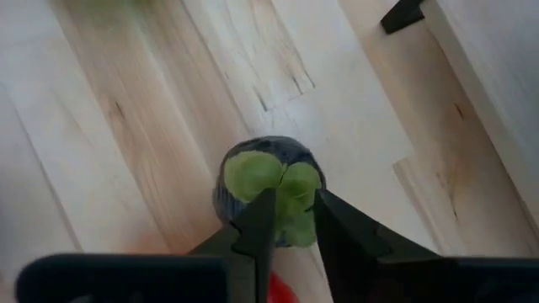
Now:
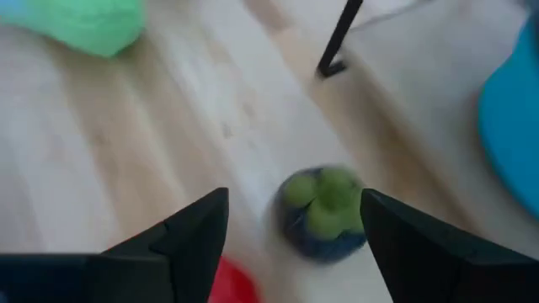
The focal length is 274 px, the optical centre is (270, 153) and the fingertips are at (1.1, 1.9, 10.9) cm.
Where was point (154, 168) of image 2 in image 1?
[180, 147]
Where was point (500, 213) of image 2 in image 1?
out of view
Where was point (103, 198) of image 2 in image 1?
[127, 178]
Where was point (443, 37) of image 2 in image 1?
out of view
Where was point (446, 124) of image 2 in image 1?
out of view
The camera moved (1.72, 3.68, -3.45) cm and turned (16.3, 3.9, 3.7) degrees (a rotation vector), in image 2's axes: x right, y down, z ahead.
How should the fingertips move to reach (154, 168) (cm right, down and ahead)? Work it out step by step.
In image 1: (180, 147)
Lens distortion: small
Without the rotation = (180, 147) rotated by (-16.3, -3.9, -3.7) degrees = (157, 235)
Parallax in y = 235 − 168 = 67 px
Pixels from centre = 235 − 153 = 82 px
Depth = (focal length × move down − pixels from centre × move ahead) / parallax = (274 × 3.68 − 82 × (-3.45)) / 67 = (1008.32 − (-282.9)) / 67 = 1291.22 / 67 = 19.3 cm
Right of the camera = (x − centre x) × depth / focal length = (154 − 270) × 19.3 / 274 = -8.2 cm
Down from the camera = (y − centre y) × depth / focal length = (168 − 153) × 19.3 / 274 = 1.1 cm
From the fingertips = (right, down, depth) − fingertips = (-8.2, 1.1, 19.3) − (1.1, 1.9, 10.9) = (-9.3, -0.8, 8.4) cm
Is that point where the fingertips would close? no
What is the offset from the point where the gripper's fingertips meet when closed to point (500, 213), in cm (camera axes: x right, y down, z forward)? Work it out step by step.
In image 1: out of view, so can't triangulate
Depth by eye ≈ 17.1 cm
Right of the camera ≈ 14.6 cm
Down from the camera ≈ 3.8 cm
From the fingertips = (right, down, depth) − fingertips = (14.6, 3.8, 17.1) − (1.1, 1.9, 10.9) = (13.5, 1.9, 6.2) cm
Is that point where the fingertips would close? no
